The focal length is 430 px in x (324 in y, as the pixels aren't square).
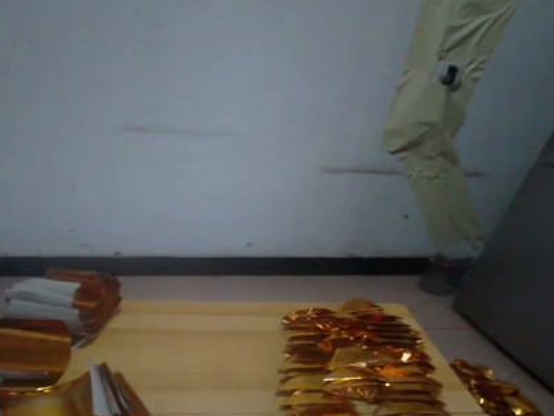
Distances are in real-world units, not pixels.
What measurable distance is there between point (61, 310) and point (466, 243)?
1.821 meters

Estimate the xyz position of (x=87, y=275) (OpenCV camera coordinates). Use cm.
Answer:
(-28.9, 13.1, 63.1)

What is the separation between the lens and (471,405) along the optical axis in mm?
487

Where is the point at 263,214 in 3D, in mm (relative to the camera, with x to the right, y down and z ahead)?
(-51, 34, 1696)

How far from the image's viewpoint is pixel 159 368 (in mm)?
503

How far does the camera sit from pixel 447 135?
169.1cm

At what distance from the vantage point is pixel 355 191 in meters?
1.715

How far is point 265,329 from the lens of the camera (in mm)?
626

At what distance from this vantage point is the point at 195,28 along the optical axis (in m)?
1.452

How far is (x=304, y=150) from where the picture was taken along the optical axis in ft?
5.360

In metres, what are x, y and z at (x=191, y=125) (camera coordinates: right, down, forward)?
(-0.283, -0.343, 1.559)

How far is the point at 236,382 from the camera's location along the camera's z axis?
1.596 ft

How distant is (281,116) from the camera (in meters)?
1.580
